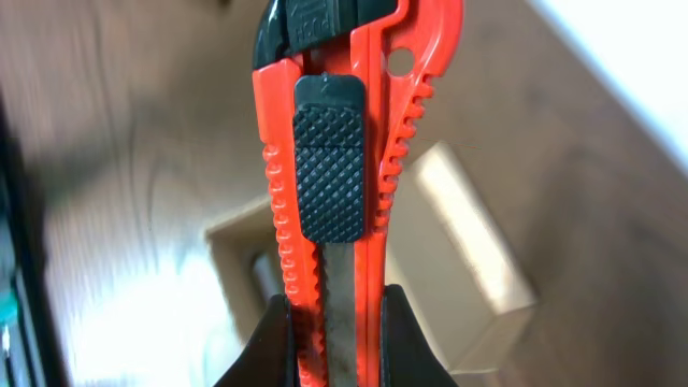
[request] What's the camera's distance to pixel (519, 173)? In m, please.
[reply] 0.413
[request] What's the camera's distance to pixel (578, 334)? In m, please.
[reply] 0.363
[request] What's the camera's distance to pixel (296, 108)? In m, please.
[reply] 0.068
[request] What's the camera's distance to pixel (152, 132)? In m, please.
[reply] 0.438
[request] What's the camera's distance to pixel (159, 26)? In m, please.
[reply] 0.482
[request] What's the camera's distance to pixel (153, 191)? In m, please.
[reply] 0.416
